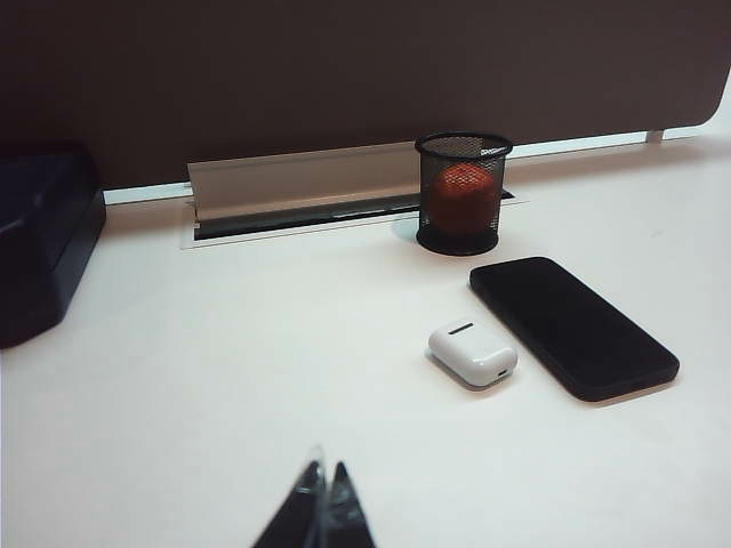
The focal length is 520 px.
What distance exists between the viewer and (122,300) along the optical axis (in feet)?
1.46

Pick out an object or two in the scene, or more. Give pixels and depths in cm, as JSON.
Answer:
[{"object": "phone", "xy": [572, 325], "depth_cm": 37.5}]

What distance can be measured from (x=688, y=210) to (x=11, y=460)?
2.115 ft

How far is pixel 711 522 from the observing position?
0.25 m

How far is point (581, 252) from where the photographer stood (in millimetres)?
495

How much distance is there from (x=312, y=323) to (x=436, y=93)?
39.5 cm

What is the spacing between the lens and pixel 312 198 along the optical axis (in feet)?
2.13

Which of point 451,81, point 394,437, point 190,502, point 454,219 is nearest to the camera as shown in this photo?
point 190,502

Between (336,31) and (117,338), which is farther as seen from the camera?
(336,31)

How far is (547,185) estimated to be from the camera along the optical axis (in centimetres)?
65.7

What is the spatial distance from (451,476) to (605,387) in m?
0.12

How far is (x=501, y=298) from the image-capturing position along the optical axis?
0.41m

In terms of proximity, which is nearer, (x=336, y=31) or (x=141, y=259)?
(x=141, y=259)

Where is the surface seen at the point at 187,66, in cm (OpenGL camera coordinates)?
(-20.4, 22.7, -56.8)

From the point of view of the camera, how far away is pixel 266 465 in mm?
289

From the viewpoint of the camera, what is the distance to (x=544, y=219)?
0.56m

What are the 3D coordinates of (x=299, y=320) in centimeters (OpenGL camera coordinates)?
(-6.0, -3.6, -41.2)

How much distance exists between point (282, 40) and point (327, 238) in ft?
0.76
